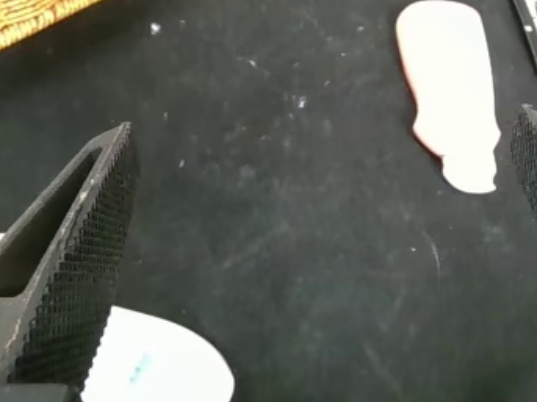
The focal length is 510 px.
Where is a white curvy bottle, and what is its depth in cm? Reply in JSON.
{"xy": [439, 27], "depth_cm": 29.9}
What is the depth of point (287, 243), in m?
0.26
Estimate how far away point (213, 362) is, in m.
0.20
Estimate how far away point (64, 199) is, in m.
0.09
